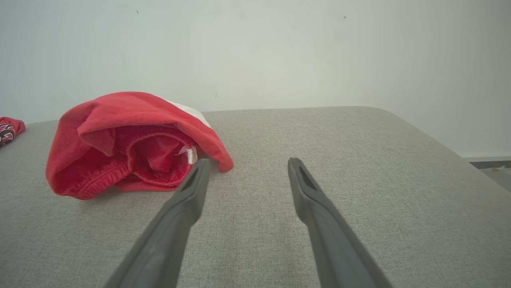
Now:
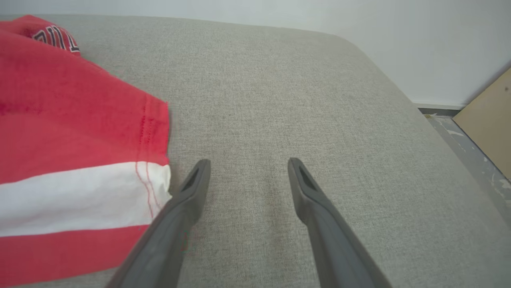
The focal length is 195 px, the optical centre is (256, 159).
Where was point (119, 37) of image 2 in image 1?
[220, 124]
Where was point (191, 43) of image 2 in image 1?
[265, 123]
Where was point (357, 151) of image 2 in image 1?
[401, 185]
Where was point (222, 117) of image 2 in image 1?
hidden
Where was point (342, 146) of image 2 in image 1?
[388, 182]
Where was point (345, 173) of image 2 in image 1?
[393, 200]
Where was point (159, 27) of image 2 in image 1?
[242, 116]
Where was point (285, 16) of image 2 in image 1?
[326, 99]
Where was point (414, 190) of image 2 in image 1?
[460, 213]
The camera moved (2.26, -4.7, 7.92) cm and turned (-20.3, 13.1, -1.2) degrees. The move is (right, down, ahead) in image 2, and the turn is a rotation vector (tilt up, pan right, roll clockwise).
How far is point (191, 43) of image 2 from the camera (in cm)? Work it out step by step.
Same point in image 1: (265, 123)
Lens distortion: small
Without the rotation = (265, 123) rotated by (20.3, -13.1, 1.2) degrees = (219, 41)
Shift in x = 219 − 191 = 28 px
Pixels from centre = 219 − 256 = -37 px
Depth = (focal length × move right − pixels from centre × move ahead) ÷ shift = (195 × 2.26 − (-37) × 7.92) ÷ 28 = (440.7 − (-293.04)) ÷ 28 = 733.74 ÷ 28 = 26.2 cm
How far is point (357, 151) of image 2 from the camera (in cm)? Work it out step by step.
Same point in image 1: (401, 185)
Lens distortion: small
Without the rotation = (401, 185) rotated by (20.3, -13.1, 1.2) degrees = (342, 118)
Shift in y = 118 − 151 = -33 px
Pixels from centre = 118 − 159 = -41 px
Depth = (focal length × move down − pixels from centre × move ahead) ÷ shift = (195 × (-4.7) − (-41) × 7.92) ÷ (-33) = (-916.5 − (-324.72)) ÷ (-33) = -591.78 ÷ (-33) = 17.9 cm
